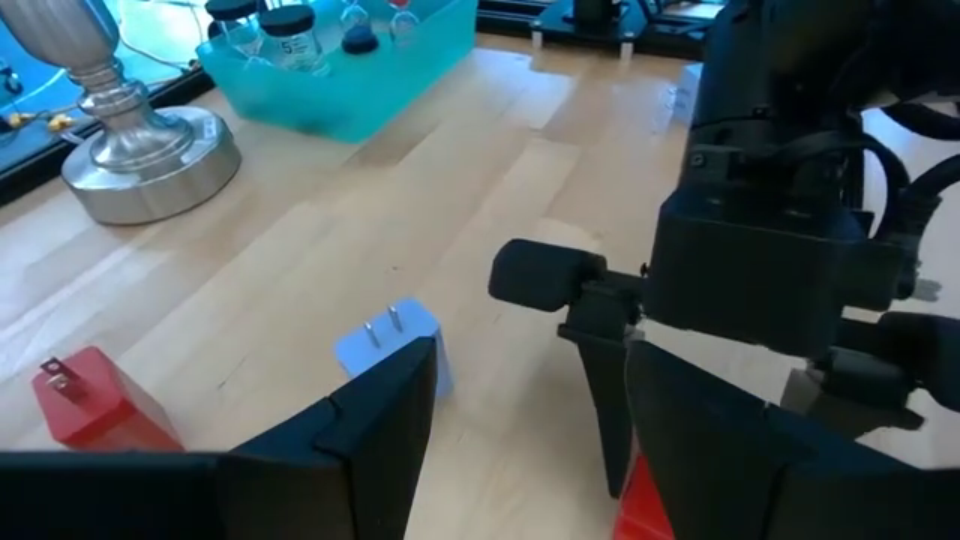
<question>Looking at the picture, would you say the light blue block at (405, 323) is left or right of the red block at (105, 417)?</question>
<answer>Right.</answer>
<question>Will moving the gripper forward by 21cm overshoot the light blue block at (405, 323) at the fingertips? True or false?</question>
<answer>True.</answer>
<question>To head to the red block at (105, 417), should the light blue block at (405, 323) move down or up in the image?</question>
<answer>Down.</answer>
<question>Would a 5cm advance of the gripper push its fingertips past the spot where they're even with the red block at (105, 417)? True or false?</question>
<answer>False.</answer>
